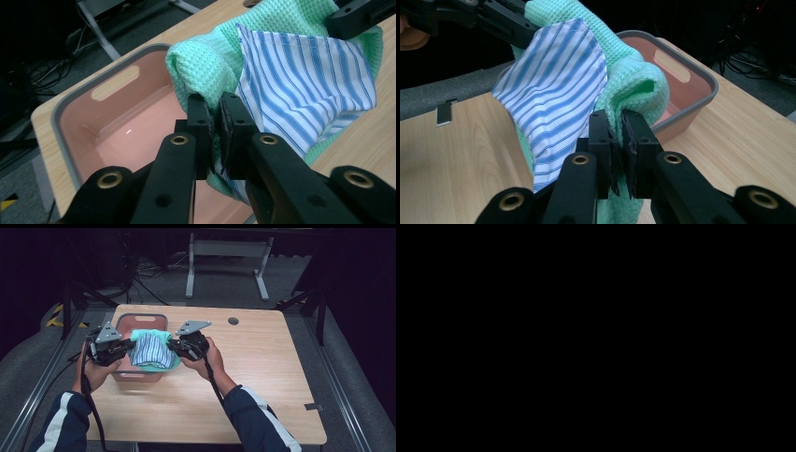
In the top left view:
Prompt: So how far away from us is the green cloth at (x=205, y=66) in this picture?
Response: 9.4 centimeters.

Prompt: Which is closer to where the photo was taken from, the striped cloth at (x=300, y=89) or the pink bin at (x=116, y=126)?
Response: The striped cloth.

Prompt: How far is point (x=249, y=102) from where the picture was taken?
Response: 11.0 centimeters.

Prompt: Between the green cloth at (x=205, y=66) and the striped cloth at (x=300, y=89), how far is it?
Response: 7.1 centimeters.

Prompt: What distance separates point (x=11, y=190) from the camera?
Response: 108.9 centimeters.

Prompt: What's the camera depth reading for point (x=46, y=195)?
Response: 104.3 centimeters.

Prompt: Point (x=33, y=201) vs point (x=259, y=110), which is nearer the lens?
Response: Point (x=259, y=110).

